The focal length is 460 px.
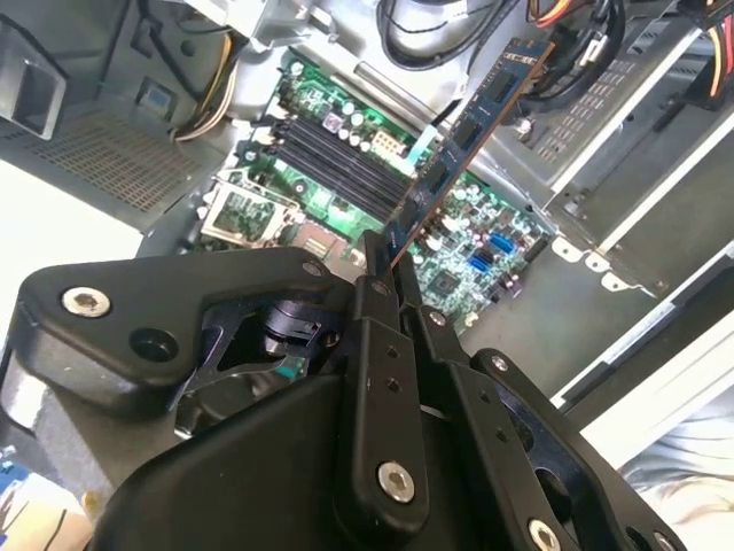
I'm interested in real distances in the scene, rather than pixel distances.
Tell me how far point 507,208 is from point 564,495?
295mm

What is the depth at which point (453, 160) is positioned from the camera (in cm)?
13.8

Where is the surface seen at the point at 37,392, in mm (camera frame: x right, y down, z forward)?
(-48, 17, 66)

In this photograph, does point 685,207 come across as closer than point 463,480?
No

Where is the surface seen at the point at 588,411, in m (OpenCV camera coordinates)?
(0.125, 0.077, 0.252)

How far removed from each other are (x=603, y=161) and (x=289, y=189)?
0.248 m

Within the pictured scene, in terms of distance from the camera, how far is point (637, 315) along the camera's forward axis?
24.4 centimetres

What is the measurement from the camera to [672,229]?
0.267 m

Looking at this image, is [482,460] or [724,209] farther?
[724,209]

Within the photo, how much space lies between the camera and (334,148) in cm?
33.2

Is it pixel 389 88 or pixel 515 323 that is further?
pixel 515 323

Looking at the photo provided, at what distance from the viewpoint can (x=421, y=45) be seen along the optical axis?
1.042 ft

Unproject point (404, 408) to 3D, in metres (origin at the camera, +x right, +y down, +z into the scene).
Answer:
(0.007, 0.023, 0.078)

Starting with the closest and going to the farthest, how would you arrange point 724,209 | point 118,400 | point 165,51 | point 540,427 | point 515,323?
point 118,400, point 540,427, point 724,209, point 165,51, point 515,323

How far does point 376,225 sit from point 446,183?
233 mm

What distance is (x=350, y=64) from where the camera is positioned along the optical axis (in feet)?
1.036

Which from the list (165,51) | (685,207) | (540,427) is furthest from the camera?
(165,51)

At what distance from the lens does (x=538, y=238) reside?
371 millimetres

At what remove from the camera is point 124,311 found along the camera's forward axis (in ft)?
0.235

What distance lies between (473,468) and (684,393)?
549 millimetres

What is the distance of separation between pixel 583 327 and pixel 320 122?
0.754ft

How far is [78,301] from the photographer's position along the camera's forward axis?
0.069 meters

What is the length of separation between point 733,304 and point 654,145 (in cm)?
16.0
